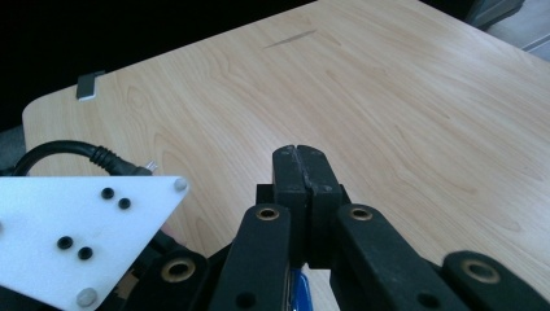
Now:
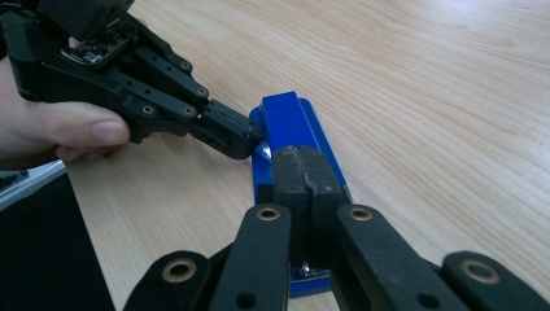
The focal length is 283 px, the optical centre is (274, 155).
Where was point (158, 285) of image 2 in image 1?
on the gripper
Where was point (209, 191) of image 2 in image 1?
out of view
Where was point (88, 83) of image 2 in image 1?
out of view
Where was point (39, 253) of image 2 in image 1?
out of view
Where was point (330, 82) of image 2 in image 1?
hidden
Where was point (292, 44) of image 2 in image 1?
hidden
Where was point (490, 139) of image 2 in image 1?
out of view
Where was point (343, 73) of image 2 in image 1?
hidden
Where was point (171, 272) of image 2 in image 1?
on the gripper
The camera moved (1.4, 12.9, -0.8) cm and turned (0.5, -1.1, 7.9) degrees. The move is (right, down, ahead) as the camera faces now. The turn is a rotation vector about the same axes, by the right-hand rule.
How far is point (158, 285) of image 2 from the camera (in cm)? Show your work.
In image 1: it moves with the camera, so can't triangulate
Depth by eye: about 5.2 cm
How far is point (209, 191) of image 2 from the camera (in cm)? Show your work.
In image 1: out of view, so can't triangulate
Depth by eye: about 19.0 cm
